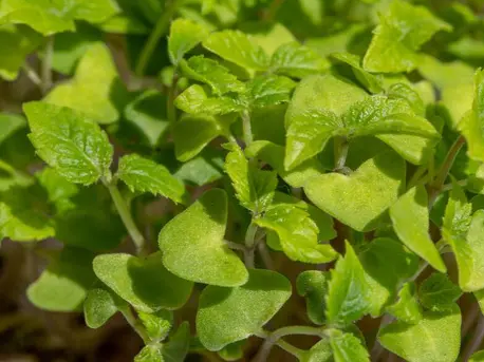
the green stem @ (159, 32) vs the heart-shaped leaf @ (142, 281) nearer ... The heart-shaped leaf
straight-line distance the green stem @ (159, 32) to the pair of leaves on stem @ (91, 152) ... 3.2 cm
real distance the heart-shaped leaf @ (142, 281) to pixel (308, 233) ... 2.5 cm
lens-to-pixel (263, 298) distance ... 14.0 cm
